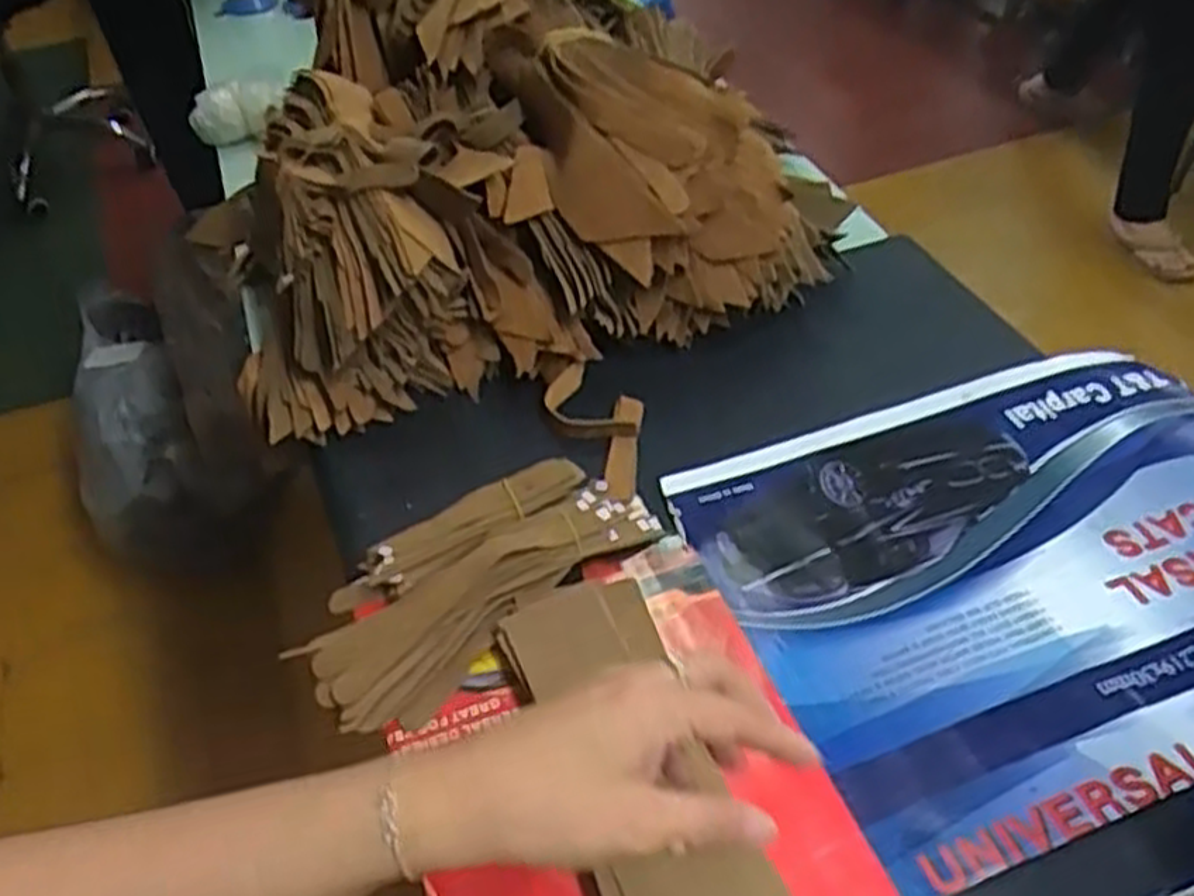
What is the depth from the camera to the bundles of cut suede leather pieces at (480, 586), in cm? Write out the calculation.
Edge pixels: (317, 701), (620, 462)
Physical size parallel to the image plane ≈ 22.6 cm
Size in the image = √((620 − 317)² + (701 − 462)²) = 386 px
Focal length ≈ 1010 px
Distance from the camera = focal length × physical size ÷ size in the image = 1010 × 22.6 ÷ 386 = 59.1 cm
